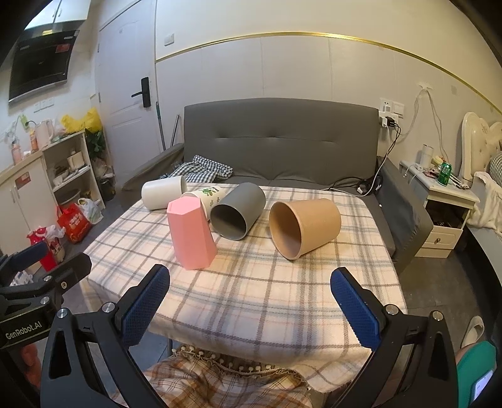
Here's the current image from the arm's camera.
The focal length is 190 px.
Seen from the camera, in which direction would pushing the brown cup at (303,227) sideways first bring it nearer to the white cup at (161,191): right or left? left
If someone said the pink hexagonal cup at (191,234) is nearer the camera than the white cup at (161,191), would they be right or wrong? right
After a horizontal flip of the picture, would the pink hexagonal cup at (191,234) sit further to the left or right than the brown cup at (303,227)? right
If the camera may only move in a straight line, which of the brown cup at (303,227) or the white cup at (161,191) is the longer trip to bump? the white cup
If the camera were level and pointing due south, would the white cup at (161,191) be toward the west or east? east
